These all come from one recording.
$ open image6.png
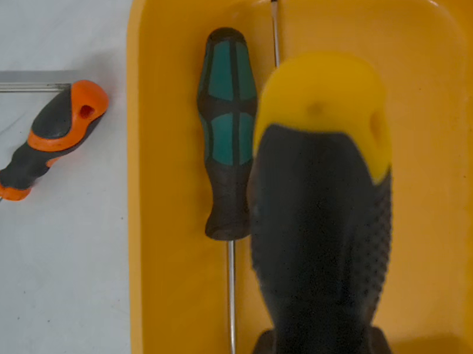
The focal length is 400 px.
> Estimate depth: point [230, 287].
9.1 inches
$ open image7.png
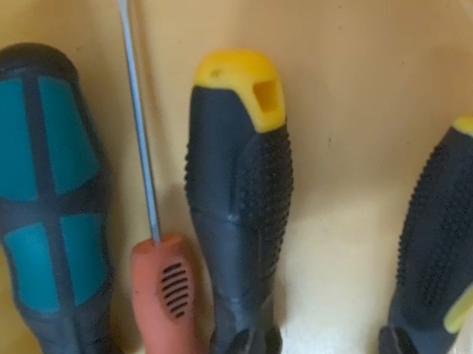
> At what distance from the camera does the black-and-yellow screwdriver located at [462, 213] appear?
3.3 inches
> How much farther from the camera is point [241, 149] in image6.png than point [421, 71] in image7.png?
4.0 inches
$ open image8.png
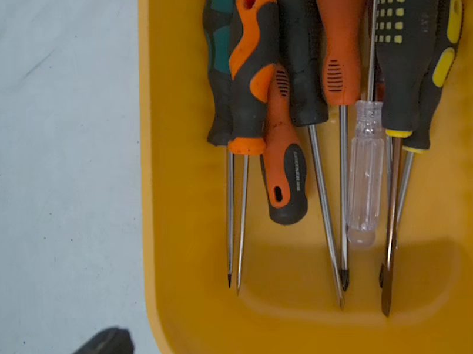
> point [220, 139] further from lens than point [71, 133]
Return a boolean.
false
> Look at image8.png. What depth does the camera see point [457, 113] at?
7.6 inches
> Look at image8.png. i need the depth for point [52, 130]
11.5 inches
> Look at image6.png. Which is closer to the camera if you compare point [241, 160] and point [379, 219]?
point [379, 219]
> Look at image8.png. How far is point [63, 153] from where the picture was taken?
11.4 inches
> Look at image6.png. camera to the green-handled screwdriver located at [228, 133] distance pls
7.8 inches
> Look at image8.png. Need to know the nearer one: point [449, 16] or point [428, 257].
point [449, 16]
